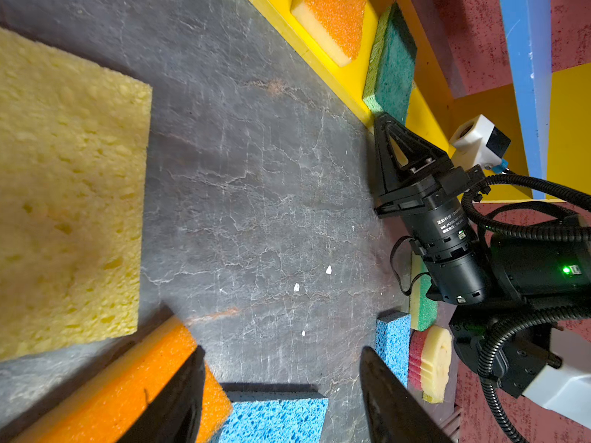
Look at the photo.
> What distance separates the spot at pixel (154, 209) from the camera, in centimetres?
14
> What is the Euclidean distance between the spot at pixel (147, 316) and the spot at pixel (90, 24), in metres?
0.15
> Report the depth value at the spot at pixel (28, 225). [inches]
4
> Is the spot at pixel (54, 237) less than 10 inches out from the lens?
yes
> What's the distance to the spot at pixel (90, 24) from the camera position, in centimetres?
12
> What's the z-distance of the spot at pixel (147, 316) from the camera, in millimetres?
141
